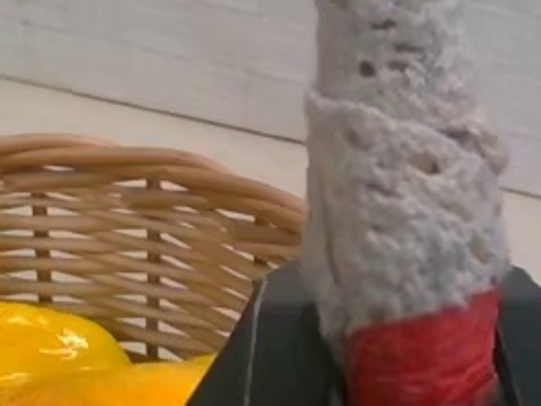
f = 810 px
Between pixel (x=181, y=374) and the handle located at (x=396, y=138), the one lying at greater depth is pixel (x=181, y=374).
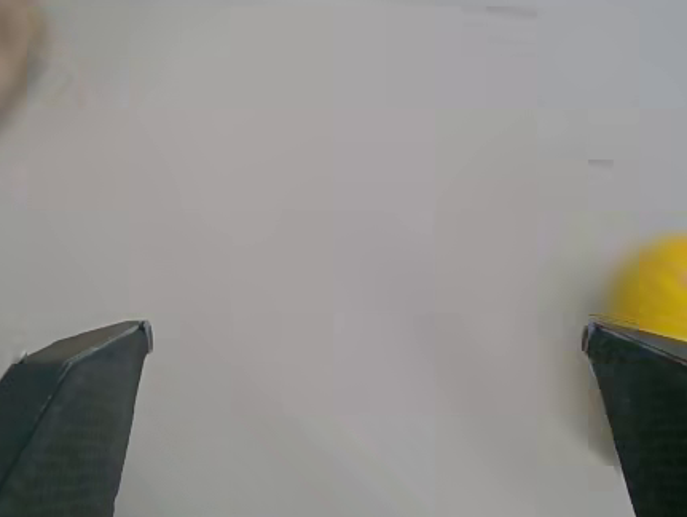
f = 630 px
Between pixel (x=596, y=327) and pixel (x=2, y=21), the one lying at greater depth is pixel (x=2, y=21).
